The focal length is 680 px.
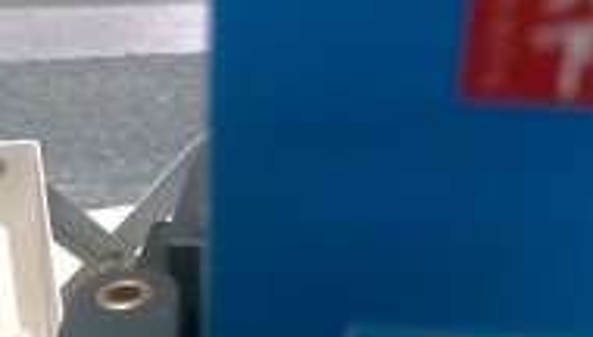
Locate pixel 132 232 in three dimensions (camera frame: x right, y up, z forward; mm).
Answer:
(-53, -20, 219)

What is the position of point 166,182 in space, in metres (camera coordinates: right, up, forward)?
(-0.040, -0.004, 0.210)

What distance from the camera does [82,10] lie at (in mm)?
1573

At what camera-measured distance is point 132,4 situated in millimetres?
1629

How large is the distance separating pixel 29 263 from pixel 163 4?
5.052ft

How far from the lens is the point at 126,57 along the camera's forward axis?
4.845 ft

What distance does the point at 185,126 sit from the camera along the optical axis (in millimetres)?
1357

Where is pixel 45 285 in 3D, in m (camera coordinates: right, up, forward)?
(-0.076, -0.035, 0.204)

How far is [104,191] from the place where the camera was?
3.926 feet

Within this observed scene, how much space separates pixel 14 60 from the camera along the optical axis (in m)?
1.400

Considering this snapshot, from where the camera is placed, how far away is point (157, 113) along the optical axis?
4.479ft

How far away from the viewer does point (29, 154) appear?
0.177 meters

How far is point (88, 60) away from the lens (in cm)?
144.6
